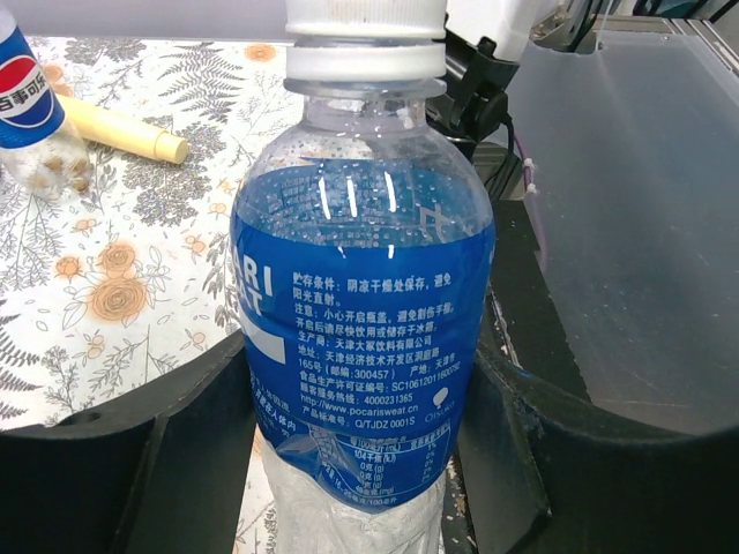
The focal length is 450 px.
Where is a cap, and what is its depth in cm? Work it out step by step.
Position in the image: (316, 17)
Edges: (288, 19), (443, 19)
Apparent size = 443 - 288 = 155 px
Physical size ~ 2.8 cm
Distance = focal length * physical size / apparent size = 450 * 2.8 / 155 = 8.1 cm
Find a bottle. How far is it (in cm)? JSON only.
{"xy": [363, 236], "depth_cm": 7.9}
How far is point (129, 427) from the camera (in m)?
0.067
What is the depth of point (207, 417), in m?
0.094
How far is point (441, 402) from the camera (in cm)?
10.0
